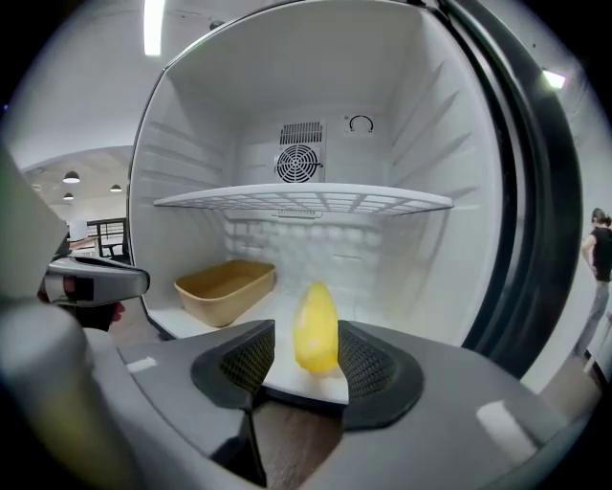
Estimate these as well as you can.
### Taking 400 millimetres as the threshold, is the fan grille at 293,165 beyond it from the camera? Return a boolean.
false

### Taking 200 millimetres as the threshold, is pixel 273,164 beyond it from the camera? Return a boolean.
true

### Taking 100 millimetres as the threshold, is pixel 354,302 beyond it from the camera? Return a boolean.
true

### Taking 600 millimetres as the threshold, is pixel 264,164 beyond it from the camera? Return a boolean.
false

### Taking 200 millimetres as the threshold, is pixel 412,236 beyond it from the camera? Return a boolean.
false

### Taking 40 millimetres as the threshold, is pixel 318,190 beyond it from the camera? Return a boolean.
true

